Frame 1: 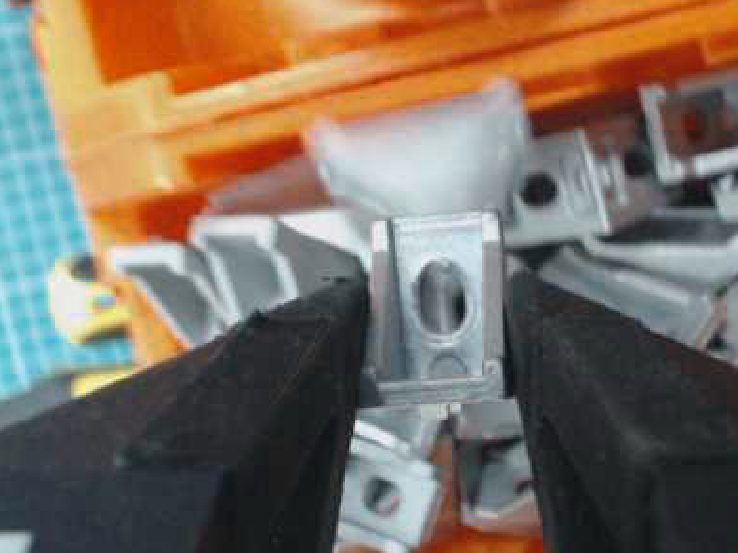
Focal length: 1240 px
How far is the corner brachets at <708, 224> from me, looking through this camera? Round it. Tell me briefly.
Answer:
Around 10 inches.
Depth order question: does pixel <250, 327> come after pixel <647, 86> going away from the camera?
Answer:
no
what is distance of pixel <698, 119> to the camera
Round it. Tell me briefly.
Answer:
Roughly 10 inches.
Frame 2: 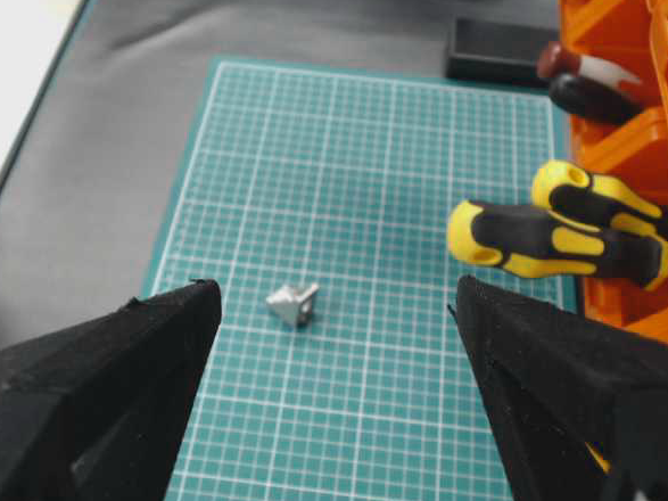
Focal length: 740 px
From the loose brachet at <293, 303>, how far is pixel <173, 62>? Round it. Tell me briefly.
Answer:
Straight line: 10 inches.
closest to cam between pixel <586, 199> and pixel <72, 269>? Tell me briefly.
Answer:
Pixel <586, 199>, I think.
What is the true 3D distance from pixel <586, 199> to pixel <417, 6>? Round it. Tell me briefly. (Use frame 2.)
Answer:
That's roughly 15 inches.
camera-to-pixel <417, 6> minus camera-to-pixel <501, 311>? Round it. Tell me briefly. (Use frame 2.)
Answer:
Roughly 21 inches.
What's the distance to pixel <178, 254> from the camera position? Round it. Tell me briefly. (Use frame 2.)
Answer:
It's roughly 20 inches from the lens.
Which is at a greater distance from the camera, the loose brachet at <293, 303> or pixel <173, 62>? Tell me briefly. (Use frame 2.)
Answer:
Pixel <173, 62>, I'd say.
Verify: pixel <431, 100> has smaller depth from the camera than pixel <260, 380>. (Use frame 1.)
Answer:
no
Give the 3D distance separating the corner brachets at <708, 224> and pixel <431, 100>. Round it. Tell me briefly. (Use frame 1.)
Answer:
Somewhere around 3 inches.
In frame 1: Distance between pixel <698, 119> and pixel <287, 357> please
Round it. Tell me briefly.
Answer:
Somewhere around 6 inches.
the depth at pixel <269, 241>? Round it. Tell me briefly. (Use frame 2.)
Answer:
20 inches from the camera.
